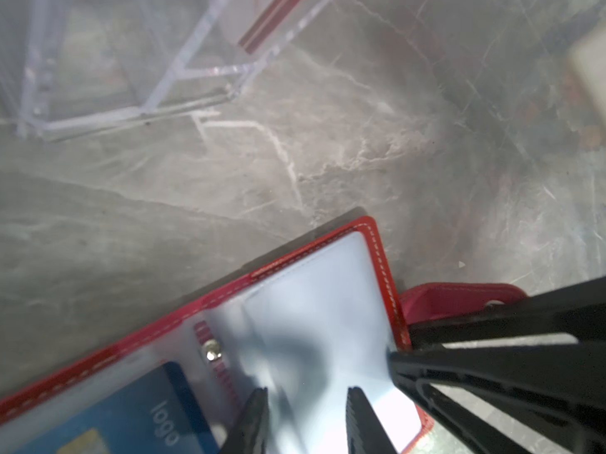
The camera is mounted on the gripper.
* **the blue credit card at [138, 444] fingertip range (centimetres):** 5.0
